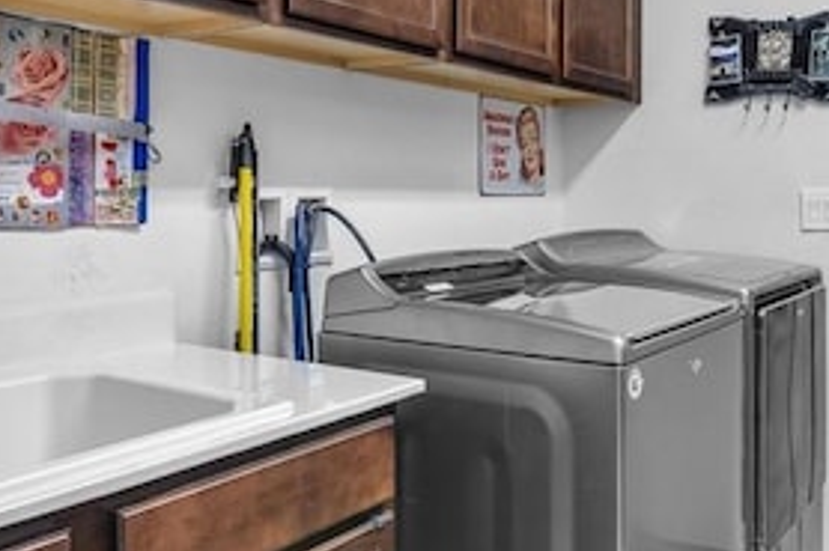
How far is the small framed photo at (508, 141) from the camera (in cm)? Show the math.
Opposite edges: (512, 101), (512, 196)
True size: about 31.3 cm
Size in the image = 196 - 101 = 95 px
Focal length: about 890 px
Depth = focal length * true size / size in the image = 890 * 31.3 / 95 = 293.2 cm
